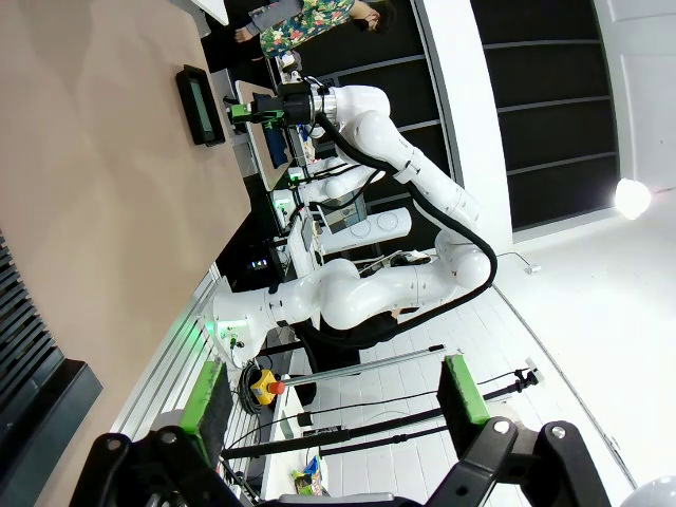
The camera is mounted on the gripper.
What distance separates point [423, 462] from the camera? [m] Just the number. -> 2.51
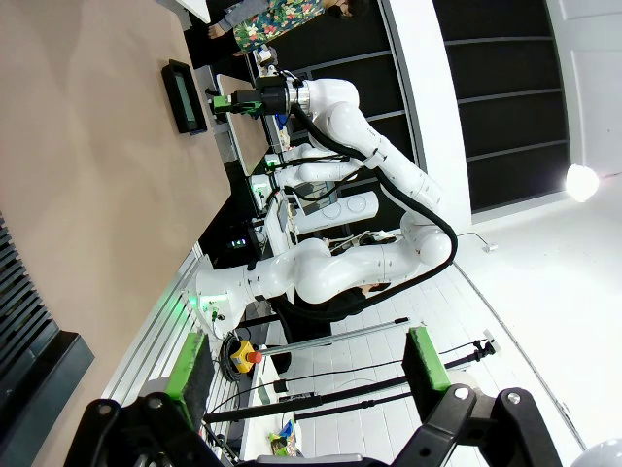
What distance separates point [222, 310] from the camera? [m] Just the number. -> 0.96
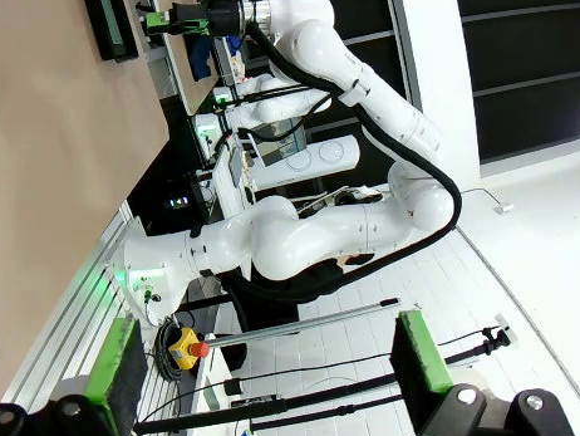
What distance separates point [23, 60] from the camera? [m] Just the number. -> 0.46
